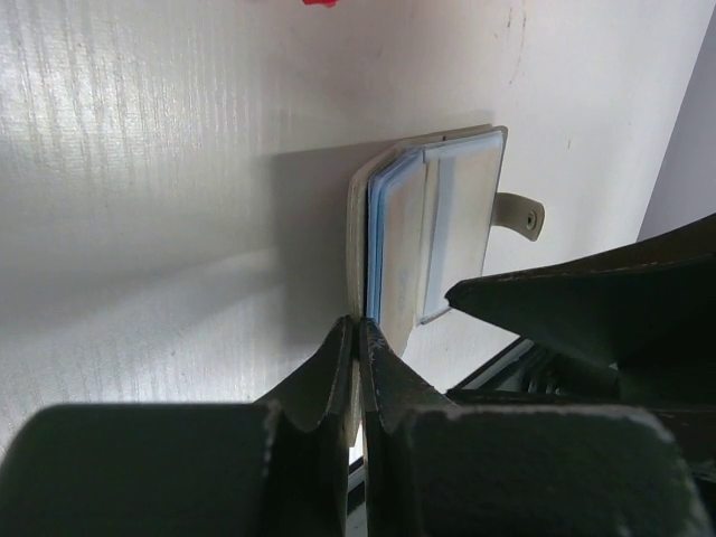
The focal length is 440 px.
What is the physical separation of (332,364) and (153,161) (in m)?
0.072

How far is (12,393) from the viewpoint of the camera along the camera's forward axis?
10.9cm

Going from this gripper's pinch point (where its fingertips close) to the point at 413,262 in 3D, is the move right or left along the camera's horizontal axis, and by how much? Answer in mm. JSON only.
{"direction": "right", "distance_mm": 25}

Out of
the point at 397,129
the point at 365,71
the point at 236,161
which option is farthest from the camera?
the point at 397,129

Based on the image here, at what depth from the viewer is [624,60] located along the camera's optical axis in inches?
14.24

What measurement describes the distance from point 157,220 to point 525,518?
4.71 inches

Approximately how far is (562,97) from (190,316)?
10.98 inches

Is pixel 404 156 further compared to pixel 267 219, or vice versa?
pixel 404 156

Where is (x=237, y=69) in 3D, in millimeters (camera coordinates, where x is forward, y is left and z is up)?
(124, 35, 59)

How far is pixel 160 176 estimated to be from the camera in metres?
0.118

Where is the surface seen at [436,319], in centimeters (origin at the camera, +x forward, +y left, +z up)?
(26.4, -4.5, -2.6)

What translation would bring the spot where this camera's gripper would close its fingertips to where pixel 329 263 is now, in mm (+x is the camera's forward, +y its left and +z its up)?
(30, 12, 22)

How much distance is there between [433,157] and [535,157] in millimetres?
134

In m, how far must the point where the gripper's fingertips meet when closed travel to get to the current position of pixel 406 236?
0.047

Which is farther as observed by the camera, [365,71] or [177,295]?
[365,71]

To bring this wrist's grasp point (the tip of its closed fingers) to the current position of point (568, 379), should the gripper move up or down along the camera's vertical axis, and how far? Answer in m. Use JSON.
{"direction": "down", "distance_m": 0.094}

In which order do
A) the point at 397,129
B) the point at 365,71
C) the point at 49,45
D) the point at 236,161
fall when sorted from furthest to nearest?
1. the point at 397,129
2. the point at 365,71
3. the point at 236,161
4. the point at 49,45

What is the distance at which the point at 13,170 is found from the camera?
0.311ft

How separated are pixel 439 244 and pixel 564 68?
161mm

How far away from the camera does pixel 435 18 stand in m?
0.177

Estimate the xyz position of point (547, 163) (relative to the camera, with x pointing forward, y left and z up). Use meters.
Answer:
(0.312, -0.133, 0.080)

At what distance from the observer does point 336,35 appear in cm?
14.5

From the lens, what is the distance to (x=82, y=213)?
10.7 centimetres

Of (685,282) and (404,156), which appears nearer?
(685,282)

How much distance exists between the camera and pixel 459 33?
0.192 metres

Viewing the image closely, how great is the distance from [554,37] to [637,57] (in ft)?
0.601

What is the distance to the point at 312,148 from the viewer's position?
6.04 inches
